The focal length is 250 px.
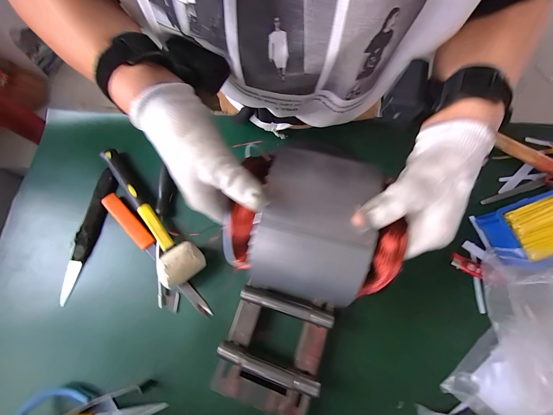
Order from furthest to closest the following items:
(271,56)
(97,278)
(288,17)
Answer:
(97,278), (271,56), (288,17)

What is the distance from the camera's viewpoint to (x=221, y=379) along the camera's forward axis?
0.358 m

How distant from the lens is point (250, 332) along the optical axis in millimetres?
372

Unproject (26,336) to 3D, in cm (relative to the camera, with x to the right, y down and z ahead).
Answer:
(-38.9, 20.1, 39.4)

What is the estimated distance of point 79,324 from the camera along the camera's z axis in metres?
0.419

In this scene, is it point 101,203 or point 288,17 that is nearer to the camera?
point 288,17

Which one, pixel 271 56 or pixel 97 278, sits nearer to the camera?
pixel 271 56

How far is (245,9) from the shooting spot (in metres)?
0.176

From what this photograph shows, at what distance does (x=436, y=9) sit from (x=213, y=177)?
0.219 m

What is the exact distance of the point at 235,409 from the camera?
1.407 feet

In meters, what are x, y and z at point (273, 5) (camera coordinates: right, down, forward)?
(-0.002, -0.142, 0.177)

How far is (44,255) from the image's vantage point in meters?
0.445

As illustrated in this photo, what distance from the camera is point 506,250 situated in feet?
1.285

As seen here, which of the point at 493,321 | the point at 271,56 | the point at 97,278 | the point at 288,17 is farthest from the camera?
the point at 97,278

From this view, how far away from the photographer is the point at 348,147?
1.559ft

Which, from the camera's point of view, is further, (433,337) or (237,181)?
(433,337)

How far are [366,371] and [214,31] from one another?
0.484 meters

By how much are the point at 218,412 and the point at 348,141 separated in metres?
0.521

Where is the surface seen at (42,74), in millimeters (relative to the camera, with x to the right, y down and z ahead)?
(-755, -429, 815)

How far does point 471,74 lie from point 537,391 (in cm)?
40.7

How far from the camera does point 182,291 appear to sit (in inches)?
16.11

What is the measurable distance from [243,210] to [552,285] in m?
0.472

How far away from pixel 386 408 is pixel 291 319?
0.184 metres
